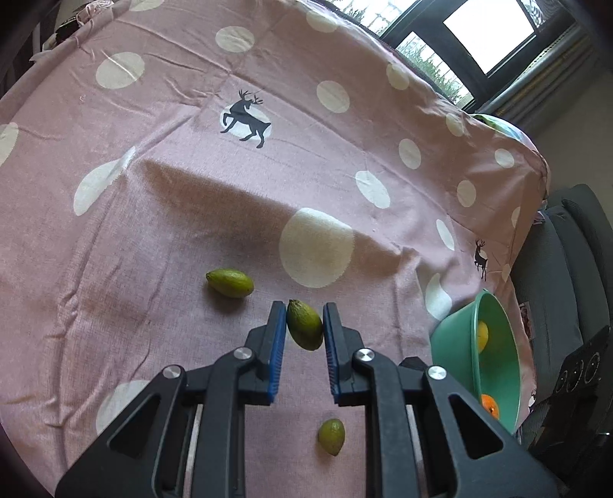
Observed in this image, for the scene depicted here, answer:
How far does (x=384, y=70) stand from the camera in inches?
14.20

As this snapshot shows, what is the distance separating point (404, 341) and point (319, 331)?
0.111m

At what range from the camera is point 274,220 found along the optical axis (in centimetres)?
17.7

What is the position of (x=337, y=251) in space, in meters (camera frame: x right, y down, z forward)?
(0.026, 0.001, 0.200)

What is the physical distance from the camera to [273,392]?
70 millimetres

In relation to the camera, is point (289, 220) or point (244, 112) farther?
point (244, 112)

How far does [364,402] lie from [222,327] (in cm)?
10.5

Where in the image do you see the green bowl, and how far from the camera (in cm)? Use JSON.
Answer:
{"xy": [456, 333], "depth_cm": 19.0}

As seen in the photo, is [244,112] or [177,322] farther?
[244,112]

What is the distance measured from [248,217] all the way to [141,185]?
0.085m

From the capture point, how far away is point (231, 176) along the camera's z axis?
17.4 cm

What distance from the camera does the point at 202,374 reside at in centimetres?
7.1

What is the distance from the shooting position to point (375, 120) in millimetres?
382

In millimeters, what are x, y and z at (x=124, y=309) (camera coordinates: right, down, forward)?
(-108, 35, 105)

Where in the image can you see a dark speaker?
(582,368)

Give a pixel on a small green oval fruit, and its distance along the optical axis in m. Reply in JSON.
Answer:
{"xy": [305, 325], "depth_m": 0.117}

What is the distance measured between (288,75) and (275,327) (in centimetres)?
37.2

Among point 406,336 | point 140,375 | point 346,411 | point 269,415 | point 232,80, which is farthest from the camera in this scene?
point 232,80

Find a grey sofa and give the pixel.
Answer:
[575,249]

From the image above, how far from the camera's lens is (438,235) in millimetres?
379

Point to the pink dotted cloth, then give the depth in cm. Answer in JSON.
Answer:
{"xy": [192, 184], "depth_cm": 14.9}

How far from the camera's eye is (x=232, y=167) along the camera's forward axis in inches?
7.44
